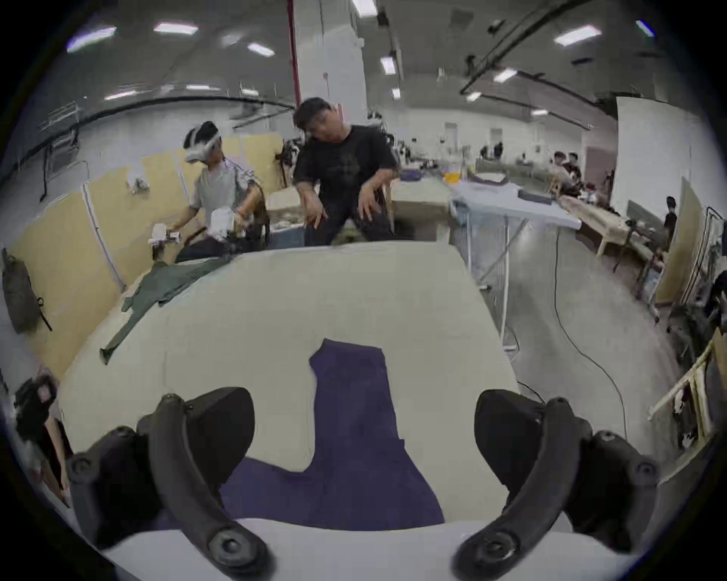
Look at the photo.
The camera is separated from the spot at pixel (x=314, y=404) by 14 in.
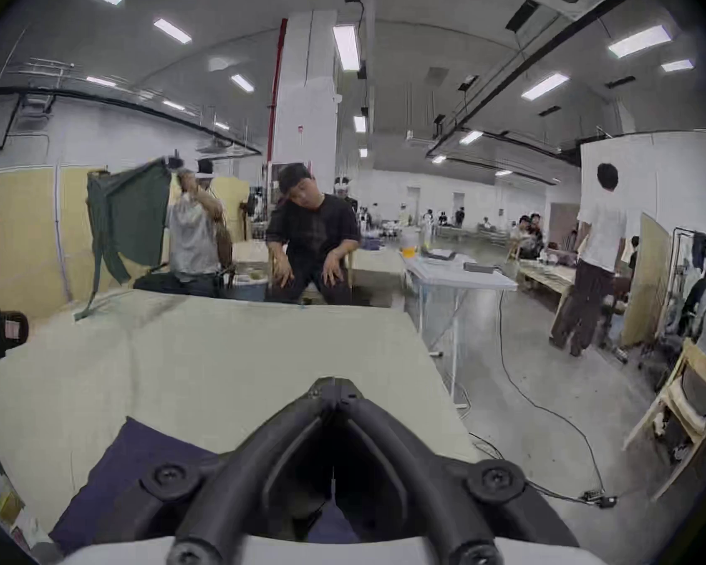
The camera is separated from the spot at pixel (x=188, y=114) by 223 in.
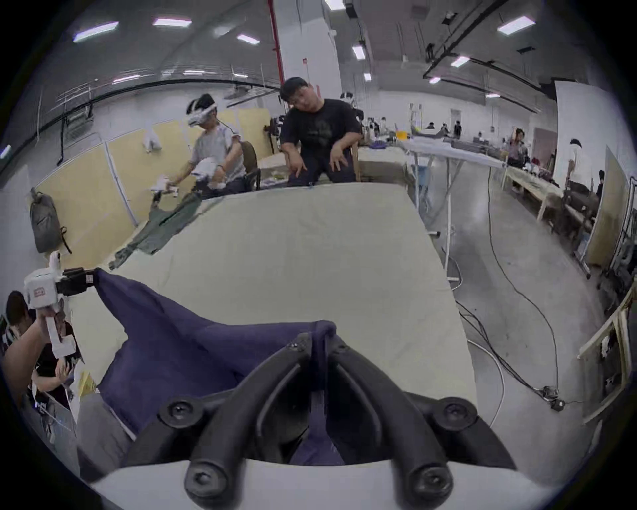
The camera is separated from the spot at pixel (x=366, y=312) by 13 in.
